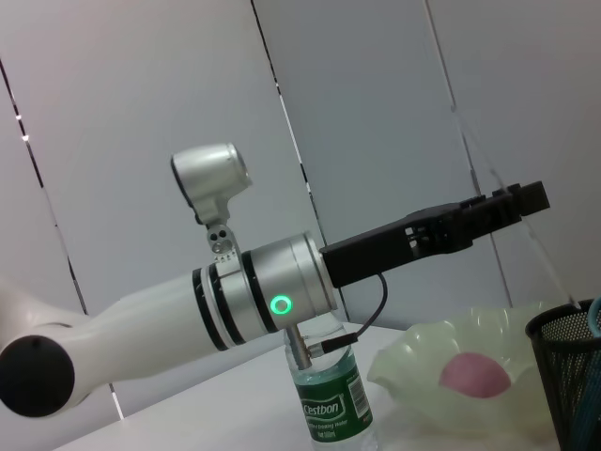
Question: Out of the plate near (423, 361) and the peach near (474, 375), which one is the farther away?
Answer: the plate

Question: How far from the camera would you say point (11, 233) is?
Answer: around 78.2 centimetres

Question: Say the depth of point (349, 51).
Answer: around 76.4 centimetres

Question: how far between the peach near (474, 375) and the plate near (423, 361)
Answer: around 10.4 centimetres

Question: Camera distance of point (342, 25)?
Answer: around 76.2 centimetres

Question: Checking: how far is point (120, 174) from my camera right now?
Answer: around 85.0 centimetres

